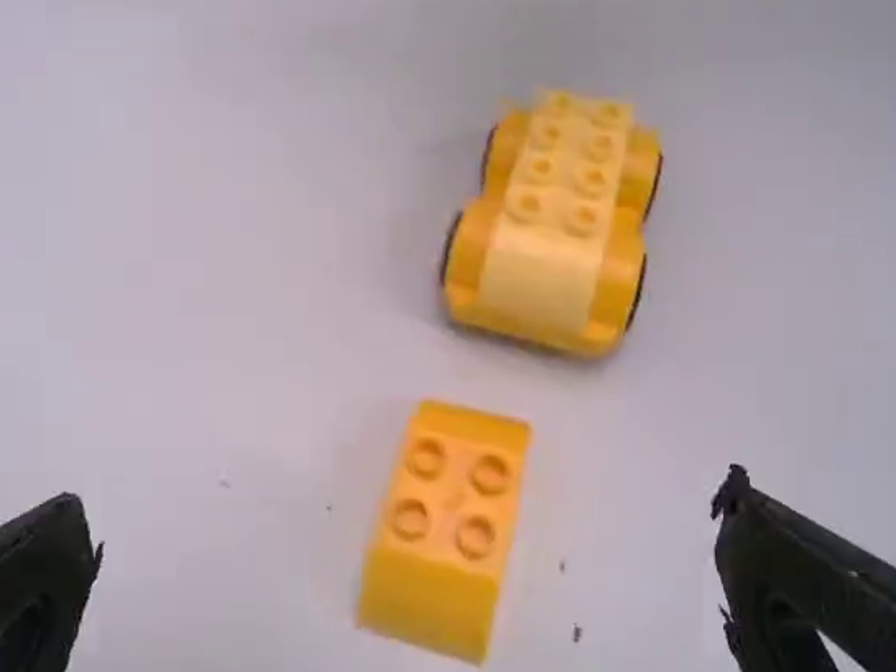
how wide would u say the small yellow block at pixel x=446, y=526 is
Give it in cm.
about 3.1 cm
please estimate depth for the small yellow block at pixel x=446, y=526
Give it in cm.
about 15.2 cm
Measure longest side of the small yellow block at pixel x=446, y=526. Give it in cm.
about 5.8 cm
